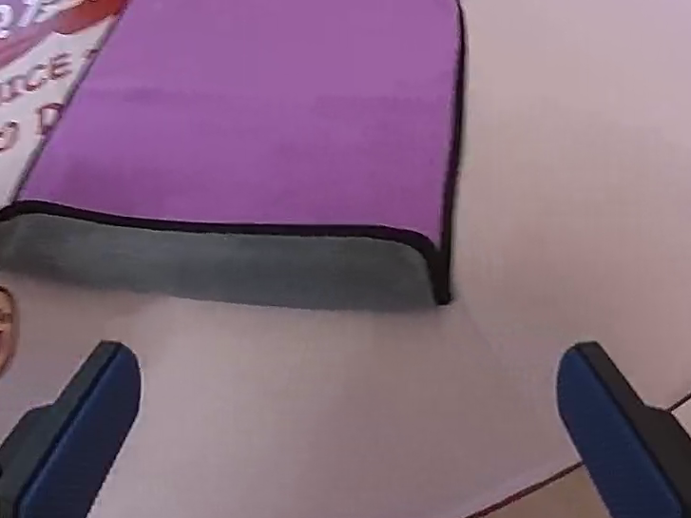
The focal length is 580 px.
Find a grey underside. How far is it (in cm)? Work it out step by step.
Position in the image: (242, 268)
Edge pixels: (204, 298), (208, 232)
Size in the image = √((208 − 204)² + (298 − 232)²) = 66 px
Physical size ≈ 3.7 cm
Distance = focal length × physical size ÷ size in the image = 580 × 3.7 ÷ 66 = 32.5 cm
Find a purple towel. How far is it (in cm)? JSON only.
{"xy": [259, 135], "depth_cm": 36.6}
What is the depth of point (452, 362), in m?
0.278
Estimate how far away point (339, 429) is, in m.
0.265
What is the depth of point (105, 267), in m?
0.309
